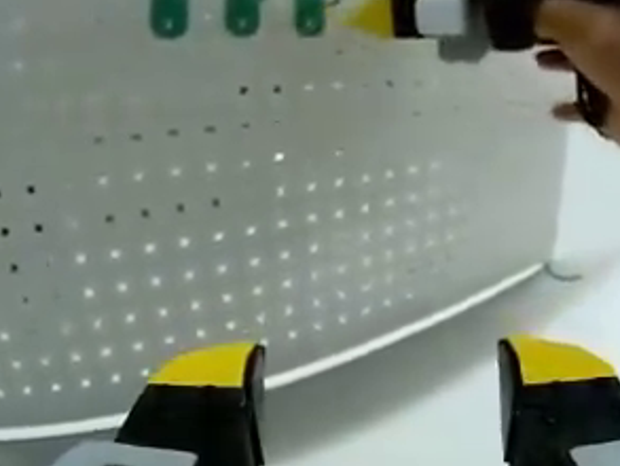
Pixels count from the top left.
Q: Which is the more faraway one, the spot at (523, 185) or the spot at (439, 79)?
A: spot at (523, 185)
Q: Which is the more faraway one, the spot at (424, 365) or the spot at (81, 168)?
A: spot at (424, 365)
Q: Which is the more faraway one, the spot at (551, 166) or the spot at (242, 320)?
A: spot at (551, 166)
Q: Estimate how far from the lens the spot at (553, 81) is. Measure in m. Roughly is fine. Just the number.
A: 0.45
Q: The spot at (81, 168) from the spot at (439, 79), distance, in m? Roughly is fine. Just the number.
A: 0.30
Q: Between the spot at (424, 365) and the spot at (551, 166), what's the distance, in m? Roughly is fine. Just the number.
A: 0.30
